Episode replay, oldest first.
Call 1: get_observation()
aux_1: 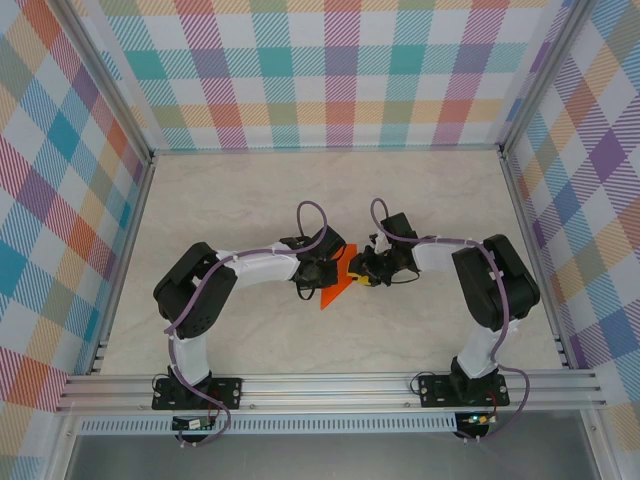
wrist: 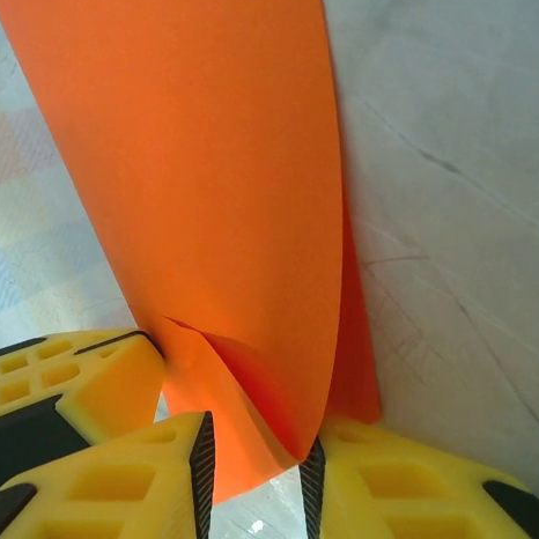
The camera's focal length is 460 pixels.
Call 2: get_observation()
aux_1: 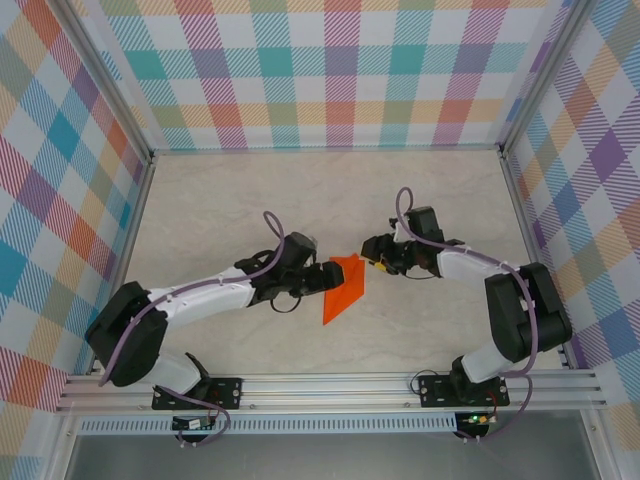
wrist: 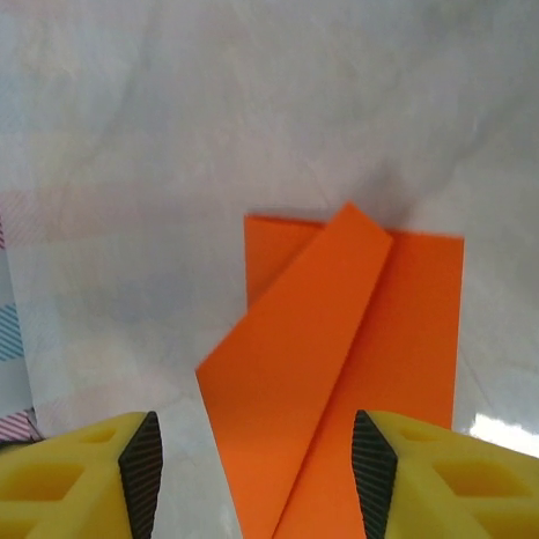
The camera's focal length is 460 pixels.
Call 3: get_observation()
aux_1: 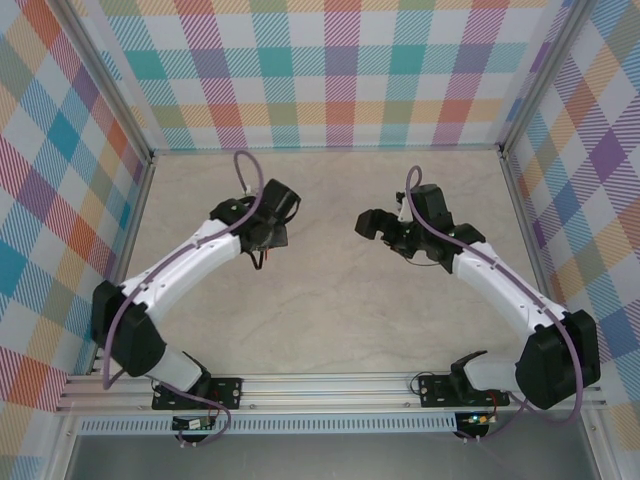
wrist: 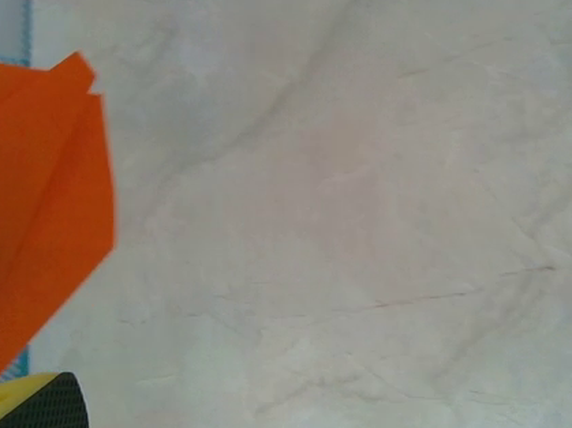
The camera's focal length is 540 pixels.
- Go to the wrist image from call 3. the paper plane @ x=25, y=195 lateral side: left
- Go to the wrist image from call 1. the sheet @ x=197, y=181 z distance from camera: 94 mm
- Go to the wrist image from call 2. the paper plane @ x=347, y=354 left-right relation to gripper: right
